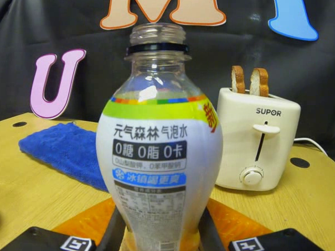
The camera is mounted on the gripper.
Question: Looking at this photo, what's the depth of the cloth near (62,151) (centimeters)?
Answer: That's 29.5cm.

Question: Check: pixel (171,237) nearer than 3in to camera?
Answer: nope

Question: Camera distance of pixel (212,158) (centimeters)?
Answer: Pixel (212,158) sits about 8.1cm away.

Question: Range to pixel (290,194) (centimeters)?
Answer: Pixel (290,194) sits about 23.5cm away.

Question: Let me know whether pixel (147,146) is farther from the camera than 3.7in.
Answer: nope

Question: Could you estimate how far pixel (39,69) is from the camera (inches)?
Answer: Looks like 22.4in.

